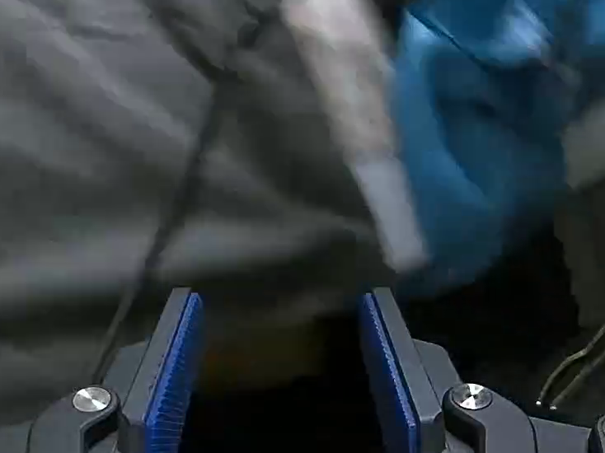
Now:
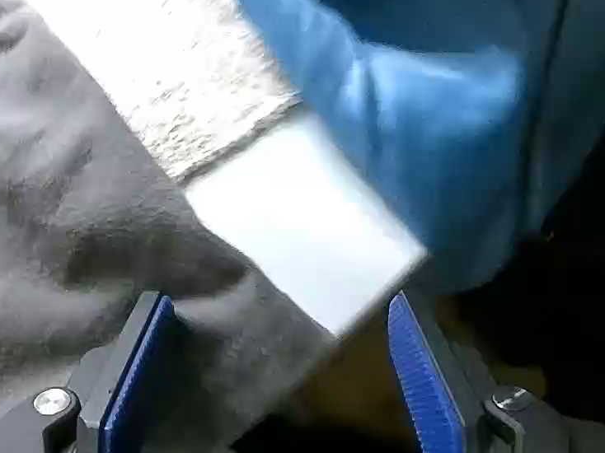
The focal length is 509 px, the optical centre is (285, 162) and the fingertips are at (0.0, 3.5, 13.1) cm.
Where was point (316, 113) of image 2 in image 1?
[406, 164]
